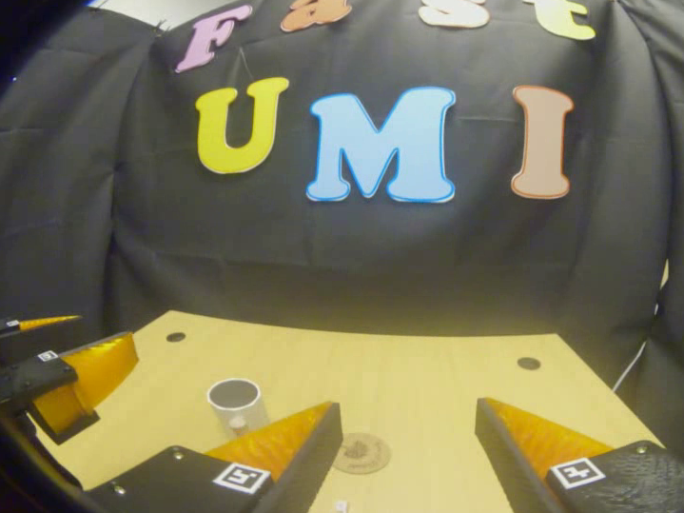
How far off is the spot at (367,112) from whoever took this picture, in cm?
65.5 cm.
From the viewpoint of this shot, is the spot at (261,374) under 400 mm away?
Nope.
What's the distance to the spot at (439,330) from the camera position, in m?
0.711 m.
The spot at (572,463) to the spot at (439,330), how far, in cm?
69.3 cm.
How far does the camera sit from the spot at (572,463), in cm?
5.3 cm.
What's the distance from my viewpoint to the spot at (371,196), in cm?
68.8 cm.
